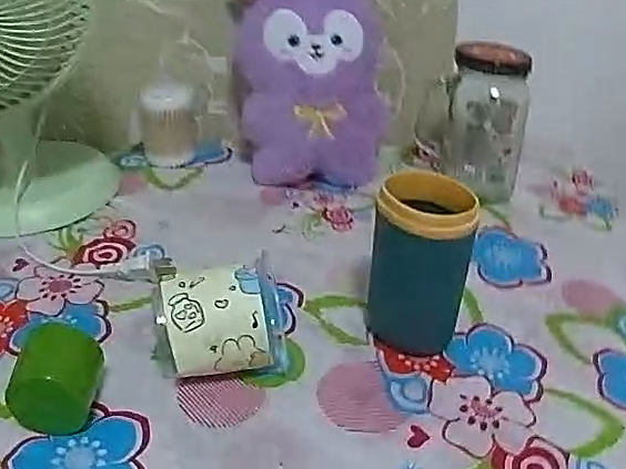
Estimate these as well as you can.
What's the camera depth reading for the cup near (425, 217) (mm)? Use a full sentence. Along the camera's viewing axis, the cup near (425, 217) is 386 millimeters out.
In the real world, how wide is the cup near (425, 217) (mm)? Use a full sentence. The span of the cup near (425, 217) from edge to edge is 61 millimeters.
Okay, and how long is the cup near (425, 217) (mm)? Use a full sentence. Judging from the image, the cup near (425, 217) is about 118 millimeters long.
